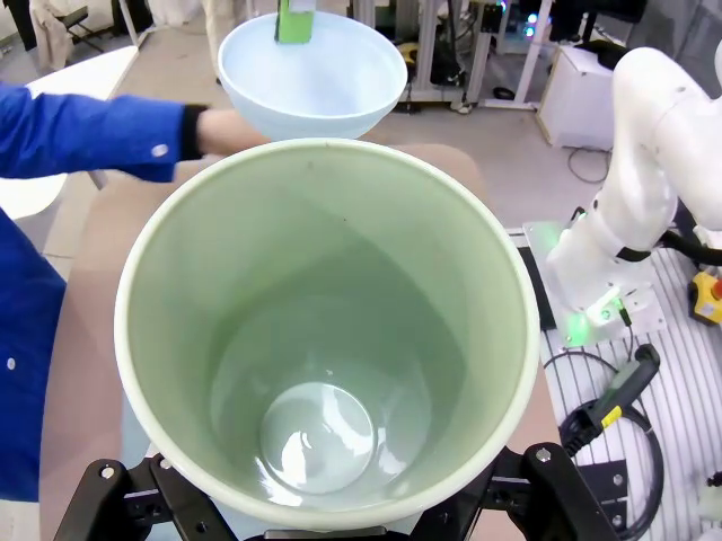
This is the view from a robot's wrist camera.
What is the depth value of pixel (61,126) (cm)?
Depth: 36 centimeters.
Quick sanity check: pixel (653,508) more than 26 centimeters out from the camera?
Yes.
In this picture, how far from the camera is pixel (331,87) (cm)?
Roughly 26 centimeters.
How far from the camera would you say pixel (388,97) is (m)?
Maybe 0.23 meters.
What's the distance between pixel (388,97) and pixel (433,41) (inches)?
69 inches
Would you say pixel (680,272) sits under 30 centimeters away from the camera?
No.
